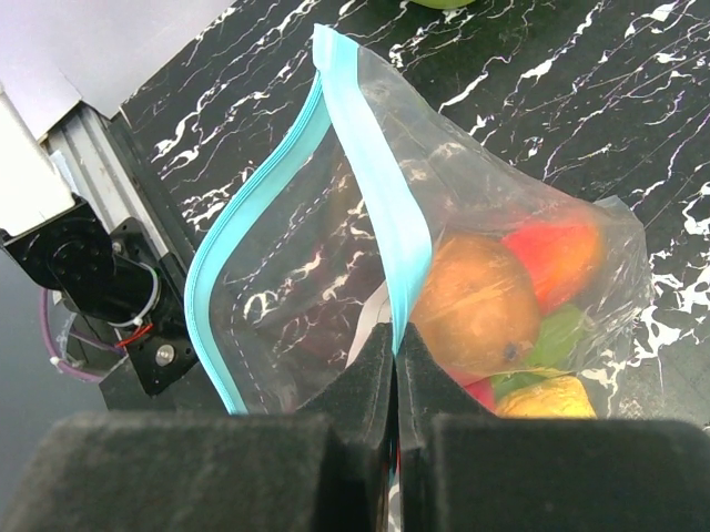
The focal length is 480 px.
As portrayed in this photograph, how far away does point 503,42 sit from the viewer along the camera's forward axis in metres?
0.439

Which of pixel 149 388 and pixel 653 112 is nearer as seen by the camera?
pixel 653 112

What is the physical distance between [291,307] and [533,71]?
0.299 meters

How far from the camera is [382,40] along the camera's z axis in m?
0.500

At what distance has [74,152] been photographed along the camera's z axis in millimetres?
644

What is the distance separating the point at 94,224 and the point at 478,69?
1.167 ft

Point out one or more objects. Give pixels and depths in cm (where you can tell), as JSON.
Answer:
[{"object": "brown potato", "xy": [474, 299]}, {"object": "light-blue zipper", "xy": [368, 183], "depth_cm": 12.3}]

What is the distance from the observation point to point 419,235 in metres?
0.120

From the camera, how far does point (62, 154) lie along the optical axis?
2.140 ft

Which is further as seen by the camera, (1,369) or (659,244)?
(1,369)

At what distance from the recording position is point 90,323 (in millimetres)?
511

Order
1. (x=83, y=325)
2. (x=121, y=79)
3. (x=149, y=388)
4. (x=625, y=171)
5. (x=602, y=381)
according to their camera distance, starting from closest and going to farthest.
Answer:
(x=602, y=381) < (x=625, y=171) < (x=149, y=388) < (x=83, y=325) < (x=121, y=79)

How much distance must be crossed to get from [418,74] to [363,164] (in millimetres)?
381

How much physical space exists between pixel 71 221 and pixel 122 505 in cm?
40.5

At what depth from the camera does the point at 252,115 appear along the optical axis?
53.5 cm

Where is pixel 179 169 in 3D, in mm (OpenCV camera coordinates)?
(-192, -107, 552)

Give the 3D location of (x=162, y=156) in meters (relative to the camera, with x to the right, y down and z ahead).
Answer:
(-0.217, -0.124, 0.570)

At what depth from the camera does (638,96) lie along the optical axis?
0.367 m
